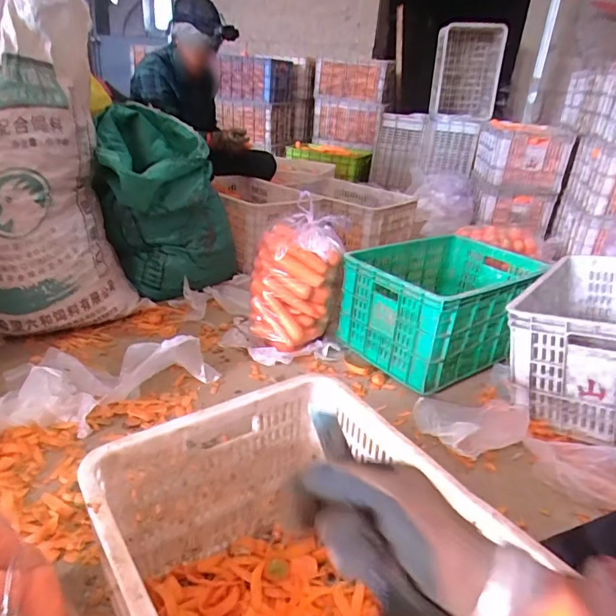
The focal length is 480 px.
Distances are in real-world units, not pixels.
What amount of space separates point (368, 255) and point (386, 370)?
12.49 inches

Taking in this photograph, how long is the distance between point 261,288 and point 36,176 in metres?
0.599

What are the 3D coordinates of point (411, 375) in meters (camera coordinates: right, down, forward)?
(0.247, 0.162, 1.147)

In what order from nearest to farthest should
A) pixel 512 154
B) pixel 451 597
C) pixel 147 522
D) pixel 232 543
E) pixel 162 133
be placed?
1. pixel 451 597
2. pixel 147 522
3. pixel 232 543
4. pixel 162 133
5. pixel 512 154

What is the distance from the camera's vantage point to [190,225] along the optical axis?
144.6cm

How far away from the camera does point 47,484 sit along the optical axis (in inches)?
32.95

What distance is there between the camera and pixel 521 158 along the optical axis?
2120 mm

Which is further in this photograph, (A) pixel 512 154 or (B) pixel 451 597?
(A) pixel 512 154

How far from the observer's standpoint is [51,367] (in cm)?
103.3

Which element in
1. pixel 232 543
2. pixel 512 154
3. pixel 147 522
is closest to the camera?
pixel 147 522

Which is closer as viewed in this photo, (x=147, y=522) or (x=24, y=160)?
(x=147, y=522)

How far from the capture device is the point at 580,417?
98.6 cm

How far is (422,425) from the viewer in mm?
1034

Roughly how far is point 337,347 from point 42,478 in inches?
29.05

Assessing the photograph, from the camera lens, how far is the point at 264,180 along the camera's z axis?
2079 millimetres

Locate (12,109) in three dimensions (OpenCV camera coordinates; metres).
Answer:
(-0.675, -0.455, 1.092)

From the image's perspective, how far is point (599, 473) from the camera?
889 mm

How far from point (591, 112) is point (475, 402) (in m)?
1.549

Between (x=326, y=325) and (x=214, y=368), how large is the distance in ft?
1.026

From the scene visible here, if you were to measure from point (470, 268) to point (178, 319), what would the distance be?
2.995 ft

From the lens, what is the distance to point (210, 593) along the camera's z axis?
0.656m

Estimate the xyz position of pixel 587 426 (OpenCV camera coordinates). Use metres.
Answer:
(0.575, 0.244, 0.983)

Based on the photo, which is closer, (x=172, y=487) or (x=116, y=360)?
(x=172, y=487)
